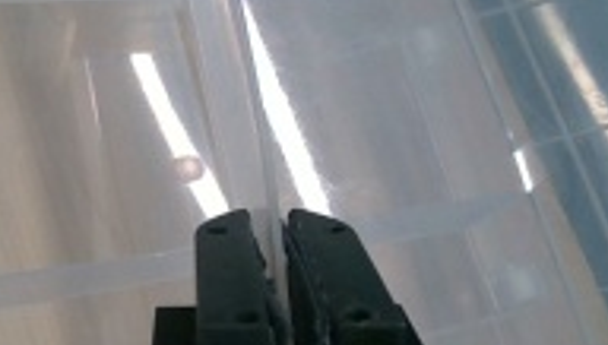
Does point (115, 93) fall at a range of less than 0.24 m from the camera? (yes/no)
Answer:
No.
What is the distance between the camera and point (153, 118)? [m] No need to be exact. Reply in plain English.
Answer:
From the viewpoint of this photo, point (153, 118) is 0.32 m away.
Tell me the distance from the viewpoint to point (23, 245). [m] No need to be exact. Reply in plain English.
Answer:
The camera is separated from point (23, 245) by 0.27 m.
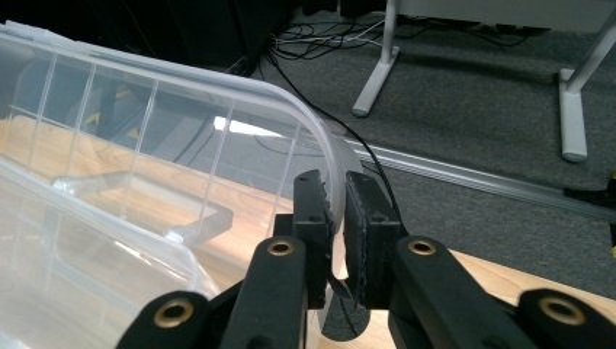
Does point (151, 38) fall at a range of less than 2 m from the camera? (yes/no)
Answer:
Yes.
What is the distance between the camera and point (317, 99)? [m] No need to be exact. Reply in plain English.
Answer:
From the viewpoint of this photo, point (317, 99) is 1.42 m away.
Tell me the distance from the viewpoint to point (458, 165). [m] No need to be exact. Reply in plain English.
Answer:
The camera is separated from point (458, 165) by 1.14 m.
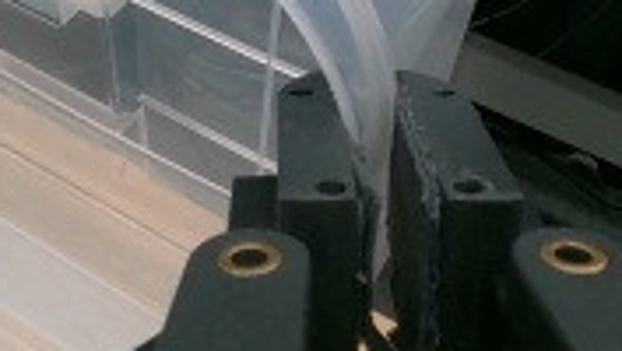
Does point (521, 103) fall at a range of less than 3 m from the camera? (yes/no)
Answer:
Yes.
What is the distance between the camera and point (553, 349)? [m] No need to be exact. Reply in plain English.
Answer:
From the viewpoint of this photo, point (553, 349) is 0.07 m away.
Tell me the distance from the viewpoint to point (497, 22). [m] No need to be exact. Reply in plain English.
Answer:
The camera is separated from point (497, 22) by 1.83 m.
